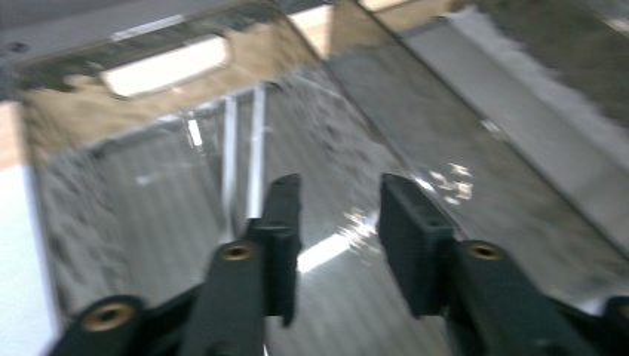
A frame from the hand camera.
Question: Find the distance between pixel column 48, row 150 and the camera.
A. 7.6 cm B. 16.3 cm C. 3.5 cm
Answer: B.

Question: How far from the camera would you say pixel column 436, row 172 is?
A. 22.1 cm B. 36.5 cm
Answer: A.

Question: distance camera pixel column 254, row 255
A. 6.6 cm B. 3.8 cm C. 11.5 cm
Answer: A.

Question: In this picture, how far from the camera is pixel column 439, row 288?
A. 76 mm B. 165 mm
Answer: A.

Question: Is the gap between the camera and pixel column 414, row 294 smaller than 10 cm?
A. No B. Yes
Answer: B.

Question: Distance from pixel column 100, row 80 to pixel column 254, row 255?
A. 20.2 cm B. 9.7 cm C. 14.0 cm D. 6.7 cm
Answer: A.

